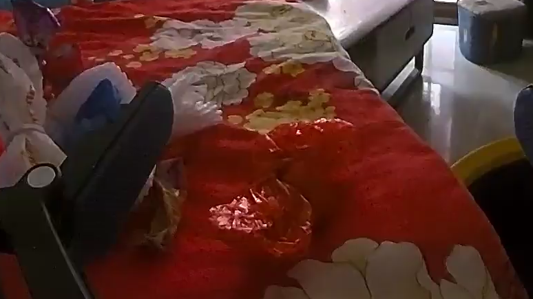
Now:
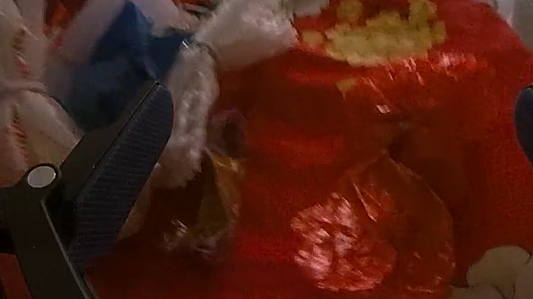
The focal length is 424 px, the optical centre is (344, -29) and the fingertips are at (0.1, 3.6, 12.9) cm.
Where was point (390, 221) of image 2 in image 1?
[271, 209]
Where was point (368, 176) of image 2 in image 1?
[260, 188]
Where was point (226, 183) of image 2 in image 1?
[171, 202]
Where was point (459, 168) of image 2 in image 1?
[329, 193]
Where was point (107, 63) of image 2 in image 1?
[90, 120]
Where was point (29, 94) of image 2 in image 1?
[37, 133]
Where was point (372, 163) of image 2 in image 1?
[263, 180]
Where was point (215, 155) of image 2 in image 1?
[163, 185]
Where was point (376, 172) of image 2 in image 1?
[266, 186]
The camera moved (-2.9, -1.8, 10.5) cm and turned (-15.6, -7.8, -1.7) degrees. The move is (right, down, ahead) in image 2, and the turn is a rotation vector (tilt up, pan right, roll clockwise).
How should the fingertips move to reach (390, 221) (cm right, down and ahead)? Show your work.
In image 1: (271, 209)
Lens distortion: significant, but it mostly cancels in the depth
With the camera's turn undone = (271, 209) rotated by (15.6, 7.8, 1.7) degrees = (330, 71)
Disparity in y = 71 - 221 = -150 px
Pixels from centre = 71 - (-29) = 100 px
Depth = (focal length * move down - pixels from centre * move ahead) / disparity = (424 * (-1.8) - 100 * 10.5) / (-150) = (-763.2 - 1050) / (-150) = -1813.2 / (-150) = 12.1 cm
Right of the camera ≈ 1.5 cm
Down from the camera ≈ 8.2 cm
Offset = (right, down, depth) - fingertips = (1.5, 8.2, 12.1) - (0.1, 3.6, 12.9) = (1.4, 4.6, -0.8) cm
Between the fingers? no
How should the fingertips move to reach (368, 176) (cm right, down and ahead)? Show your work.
In image 1: (260, 188)
Lens distortion: too large to triangulate
Depth by eye ≈ 14.8 cm
Right of the camera ≈ 0.9 cm
Down from the camera ≈ 7.8 cm
Offset = (right, down, depth) - fingertips = (0.9, 7.8, 14.8) - (0.1, 3.6, 12.9) = (0.8, 4.2, 1.9) cm
Between the fingers? no
